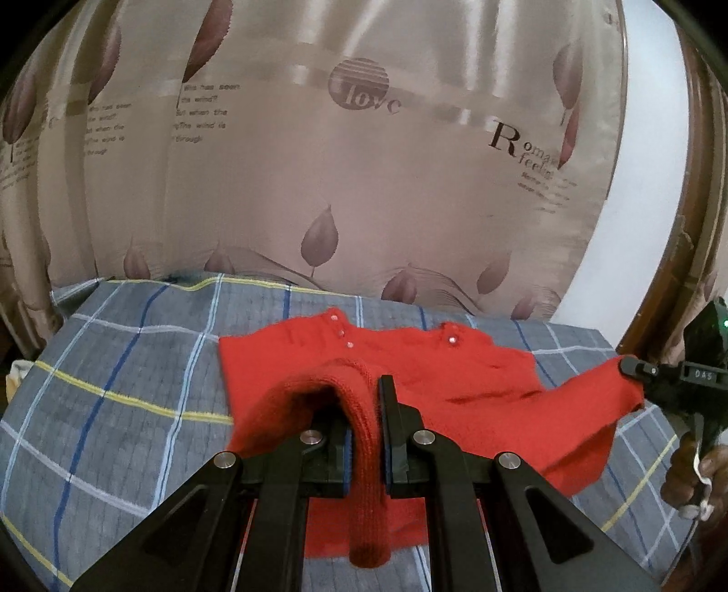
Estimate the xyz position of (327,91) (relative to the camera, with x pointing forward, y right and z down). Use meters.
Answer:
(0.260, -0.044, -0.260)

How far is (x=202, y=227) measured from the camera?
33.5 centimetres

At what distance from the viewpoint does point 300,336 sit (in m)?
0.334

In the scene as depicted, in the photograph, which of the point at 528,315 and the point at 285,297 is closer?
the point at 285,297

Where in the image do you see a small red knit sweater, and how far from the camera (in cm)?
(423, 364), 34.5 cm

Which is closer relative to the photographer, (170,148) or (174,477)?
(174,477)

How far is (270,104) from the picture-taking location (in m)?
0.251

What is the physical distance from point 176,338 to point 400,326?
0.307 m

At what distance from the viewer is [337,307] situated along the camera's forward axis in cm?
40.0

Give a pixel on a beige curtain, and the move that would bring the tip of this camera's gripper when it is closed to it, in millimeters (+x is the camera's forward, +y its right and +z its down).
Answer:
(319, 159), offset (185, -57, -221)

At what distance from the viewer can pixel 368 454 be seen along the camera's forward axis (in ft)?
0.266

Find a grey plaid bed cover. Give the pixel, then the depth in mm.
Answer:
(137,364), 237 mm

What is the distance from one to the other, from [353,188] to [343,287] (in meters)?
0.156

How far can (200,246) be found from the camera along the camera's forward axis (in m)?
0.353

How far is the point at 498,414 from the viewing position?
159 millimetres

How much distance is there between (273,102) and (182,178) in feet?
0.498

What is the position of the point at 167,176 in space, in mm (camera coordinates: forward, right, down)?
(270, -259, -172)

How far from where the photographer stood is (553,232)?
0.401 meters

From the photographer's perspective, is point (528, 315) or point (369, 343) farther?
point (528, 315)

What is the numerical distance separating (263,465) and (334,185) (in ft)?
1.124
